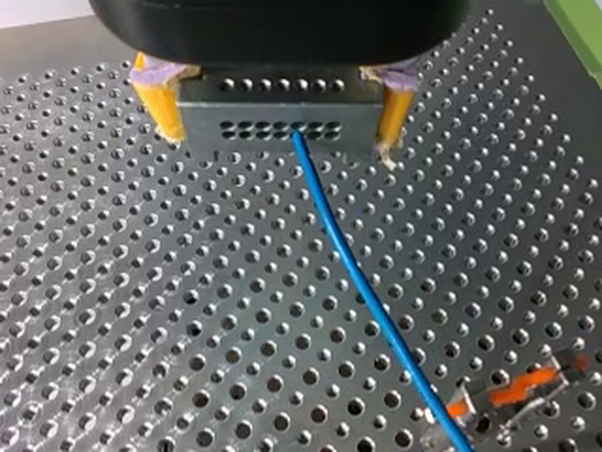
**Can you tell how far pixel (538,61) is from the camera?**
Approx. 443 millimeters

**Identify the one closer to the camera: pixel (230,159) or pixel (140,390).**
Pixel (140,390)

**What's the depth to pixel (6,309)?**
Approx. 333 millimeters

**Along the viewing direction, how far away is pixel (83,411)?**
Approx. 302 millimeters

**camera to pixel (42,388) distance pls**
Approx. 309 millimeters

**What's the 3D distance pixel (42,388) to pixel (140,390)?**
Approx. 53 millimeters

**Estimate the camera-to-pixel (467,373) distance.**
Approx. 314 millimeters

